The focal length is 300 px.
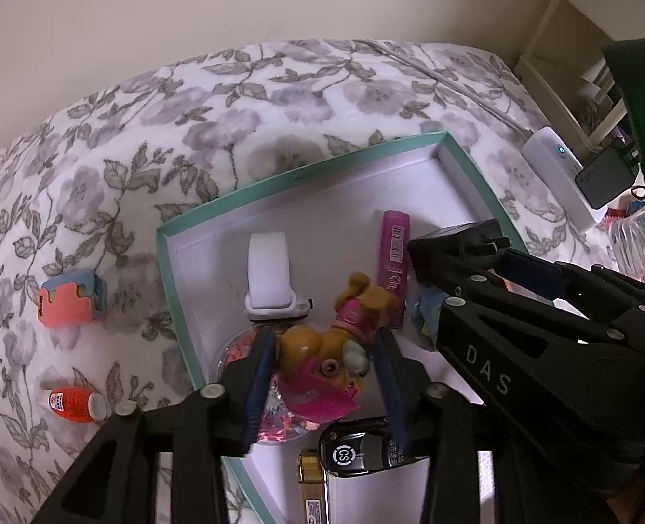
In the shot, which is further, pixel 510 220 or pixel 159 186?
pixel 159 186

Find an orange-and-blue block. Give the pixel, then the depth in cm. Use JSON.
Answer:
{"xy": [70, 299], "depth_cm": 16.1}

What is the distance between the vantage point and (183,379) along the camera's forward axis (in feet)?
0.555

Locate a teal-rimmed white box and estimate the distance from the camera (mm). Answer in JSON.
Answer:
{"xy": [275, 185], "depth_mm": 192}

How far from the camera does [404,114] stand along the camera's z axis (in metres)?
0.253

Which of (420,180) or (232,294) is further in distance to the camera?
(420,180)

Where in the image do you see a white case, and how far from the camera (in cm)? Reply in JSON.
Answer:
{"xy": [267, 275], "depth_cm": 13.7}

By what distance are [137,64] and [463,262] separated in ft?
1.408

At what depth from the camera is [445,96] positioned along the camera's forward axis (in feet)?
0.879

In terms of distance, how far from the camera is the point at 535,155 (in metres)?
0.236

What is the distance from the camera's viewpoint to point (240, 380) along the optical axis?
7.9 centimetres

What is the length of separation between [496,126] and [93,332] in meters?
0.429

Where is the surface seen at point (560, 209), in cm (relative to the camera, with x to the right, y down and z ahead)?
(24.5, -5.4, 23.0)

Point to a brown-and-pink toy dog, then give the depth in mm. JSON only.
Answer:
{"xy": [324, 358], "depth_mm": 104}

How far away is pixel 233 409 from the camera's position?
0.069m

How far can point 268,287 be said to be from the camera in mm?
137

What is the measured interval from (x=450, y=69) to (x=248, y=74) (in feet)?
0.810

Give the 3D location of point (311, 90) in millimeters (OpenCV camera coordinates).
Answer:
(-11, -169, 258)

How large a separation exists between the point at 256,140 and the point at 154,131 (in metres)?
0.110

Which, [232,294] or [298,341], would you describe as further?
[232,294]

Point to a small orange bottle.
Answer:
(74, 404)

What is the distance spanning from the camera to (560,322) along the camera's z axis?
7.0cm

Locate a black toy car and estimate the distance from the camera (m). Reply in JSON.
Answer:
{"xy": [362, 449], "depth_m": 0.129}
